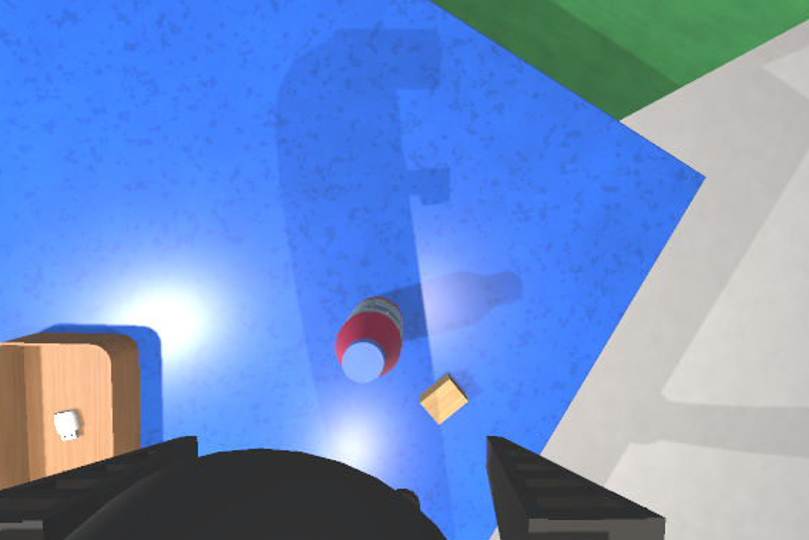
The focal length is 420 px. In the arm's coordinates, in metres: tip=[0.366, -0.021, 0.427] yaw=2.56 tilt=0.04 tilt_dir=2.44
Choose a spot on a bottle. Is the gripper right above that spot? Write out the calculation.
Bottle: pixel (368, 339)
Going straight down, the gripper lands at: (391, 286)
Gap right in the image ≈ -0.012 m
Gap up in the image ≈ -0.023 m
Image right, in the arm's axes = (cos(yaw), sin(yaw)) = (cos(2.56), sin(2.56)) = (-0.836, 0.549)
Image up, in the arm's axes = (-sin(yaw), cos(yaw)) = (-0.549, -0.836)
Move = gap right · image right + gap up · image up = -0.012 · (-0.836, 0.549) + (-0.023) · (-0.549, -0.836) = (0.023, 0.013) m
Target = tip + move = (0.366, -0.021) + (0.023, 0.013) = (0.389, -0.008) m
Distance to move = √(0.023² + 0.013²) = 0.026 m
Lined up (within 0.02 m)? 0.026 ≥ 0.02, so no
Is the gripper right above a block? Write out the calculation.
Block: pixel (443, 398)
Going straight down, the gripper lands at: (391, 286)
Gap right in the image ≈ 0.054 m
Gap up in the image ≈ -0.114 m
Image right, in the arm's axes = (cos(yaw), sin(yaw)) = (cos(2.56), sin(2.56)) = (-0.836, 0.549)
Image up, in the arm's axes = (-sin(yaw), cos(yaw)) = (-0.549, -0.836)
Move = gap right · image right + gap up · image up = 0.054 · (-0.836, 0.549) + (-0.114) · (-0.549, -0.836) = (0.017, 0.125) m
Target = tip + move = (0.366, -0.021) + (0.017, 0.125) = (0.383, 0.104) m
Distance to move = √(0.017² + 0.125²) = 0.126 m
Lined up (within 0.02 m)? 0.126 ≥ 0.02, so no
